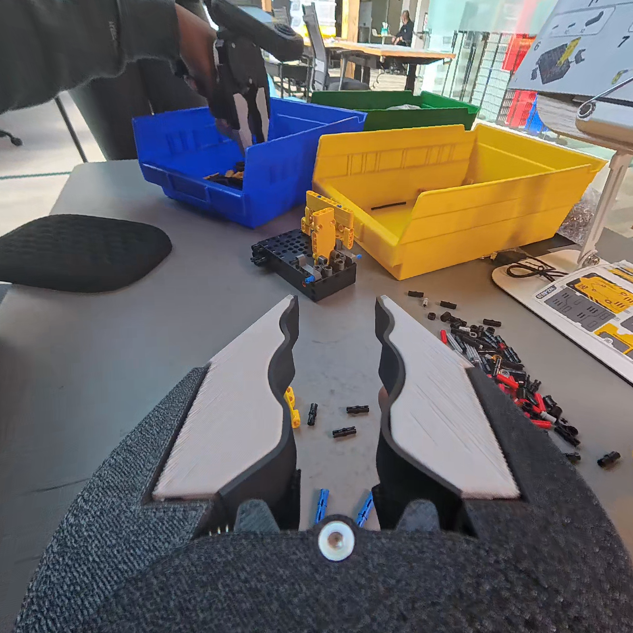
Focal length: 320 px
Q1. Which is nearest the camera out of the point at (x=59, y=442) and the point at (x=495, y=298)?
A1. the point at (x=59, y=442)

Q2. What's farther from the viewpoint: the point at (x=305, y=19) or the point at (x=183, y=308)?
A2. the point at (x=305, y=19)

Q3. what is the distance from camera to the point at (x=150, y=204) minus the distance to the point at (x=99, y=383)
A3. 259 mm

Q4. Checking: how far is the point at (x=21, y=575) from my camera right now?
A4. 166 mm

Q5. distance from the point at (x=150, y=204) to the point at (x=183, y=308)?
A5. 274 mm

